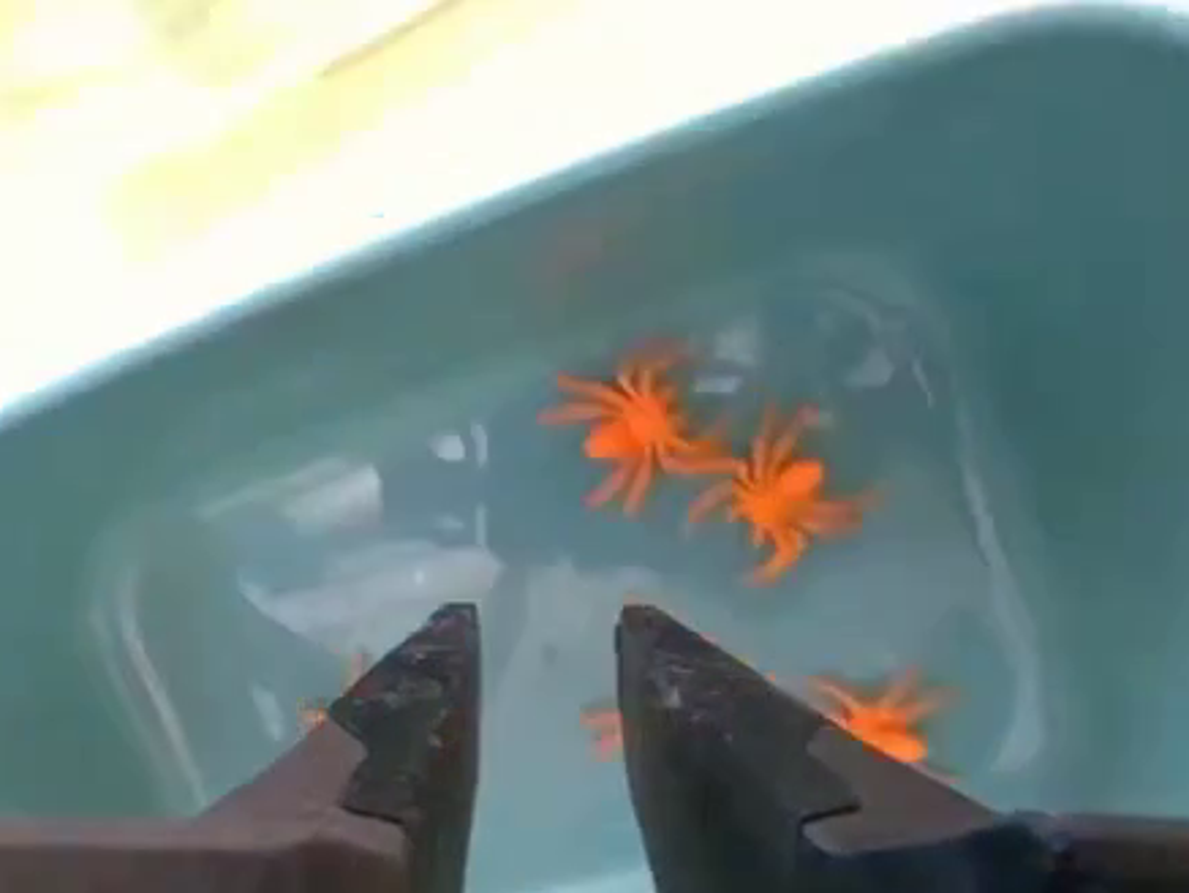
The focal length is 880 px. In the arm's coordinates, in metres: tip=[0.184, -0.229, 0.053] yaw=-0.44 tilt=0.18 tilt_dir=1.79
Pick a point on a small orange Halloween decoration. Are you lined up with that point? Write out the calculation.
Small orange Halloween decoration: at (638, 436)
Spot straight below the gripper: (566, 531)
Error right in the picture ≈ 0.013 m
Error up in the picture ≈ 0.018 m
Picture right, in the arm's axes = (cos(yaw), sin(yaw)) = (cos(-0.44), sin(-0.44)) = (0.905, -0.426)
Picture up, in the arm's axes = (-sin(yaw), cos(yaw)) = (0.426, 0.905)
Move = error right × picture right + error up × picture up = 0.013 × (0.905, -0.426) + 0.018 × (0.426, 0.905) = (0.019, 0.011) m
Goal = tip + move = (0.184, -0.229) + (0.019, 0.011) = (0.203, -0.218) m
Length of the move = √(0.019² + 0.011²) = 0.022 m
Lined up (within 0.02 m)? 0.022 ≥ 0.02, so no
